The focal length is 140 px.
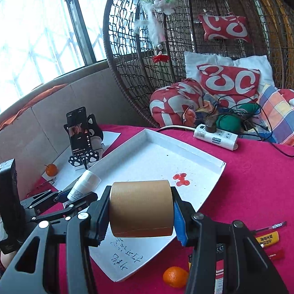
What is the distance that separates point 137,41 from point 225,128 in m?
0.57

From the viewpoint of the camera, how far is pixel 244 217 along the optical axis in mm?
190

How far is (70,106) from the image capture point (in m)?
0.50

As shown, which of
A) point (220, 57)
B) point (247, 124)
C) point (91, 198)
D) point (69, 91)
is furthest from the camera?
point (220, 57)

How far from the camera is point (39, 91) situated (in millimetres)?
386

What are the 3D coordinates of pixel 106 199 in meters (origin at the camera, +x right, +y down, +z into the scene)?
(-0.029, 0.038, 0.091)

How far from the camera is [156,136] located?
0.39 metres

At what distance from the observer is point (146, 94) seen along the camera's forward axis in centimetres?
59.4

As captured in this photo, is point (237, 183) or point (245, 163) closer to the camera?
point (237, 183)

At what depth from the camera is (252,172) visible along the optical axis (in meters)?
0.26

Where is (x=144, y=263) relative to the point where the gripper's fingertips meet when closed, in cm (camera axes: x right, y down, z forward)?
(0.3, 12.3, 2.0)

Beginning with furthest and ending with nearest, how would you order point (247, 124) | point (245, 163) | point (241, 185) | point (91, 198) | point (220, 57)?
1. point (220, 57)
2. point (247, 124)
3. point (245, 163)
4. point (241, 185)
5. point (91, 198)

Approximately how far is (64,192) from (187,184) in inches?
9.52

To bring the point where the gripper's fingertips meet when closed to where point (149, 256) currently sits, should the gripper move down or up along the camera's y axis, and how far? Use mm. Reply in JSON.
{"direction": "down", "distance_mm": 143}

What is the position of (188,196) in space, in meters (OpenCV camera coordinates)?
(0.085, 0.099, 0.262)

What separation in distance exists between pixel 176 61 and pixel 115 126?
22.45 inches

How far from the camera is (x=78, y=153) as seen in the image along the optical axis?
0.39 metres

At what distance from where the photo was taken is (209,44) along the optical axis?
67.6 cm

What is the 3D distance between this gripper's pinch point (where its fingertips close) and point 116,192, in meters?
0.04

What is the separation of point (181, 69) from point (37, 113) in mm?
797

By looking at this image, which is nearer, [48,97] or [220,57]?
[48,97]

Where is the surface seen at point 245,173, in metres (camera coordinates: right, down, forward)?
(0.233, 0.058, 0.263)

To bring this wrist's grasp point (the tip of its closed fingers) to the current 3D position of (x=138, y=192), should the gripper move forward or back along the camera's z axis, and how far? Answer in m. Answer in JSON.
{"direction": "back", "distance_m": 0.029}

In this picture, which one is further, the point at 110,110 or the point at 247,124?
the point at 110,110

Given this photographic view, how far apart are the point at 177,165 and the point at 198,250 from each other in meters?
0.29

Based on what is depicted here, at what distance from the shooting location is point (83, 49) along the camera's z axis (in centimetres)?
58.7

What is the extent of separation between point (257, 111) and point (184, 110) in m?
0.38
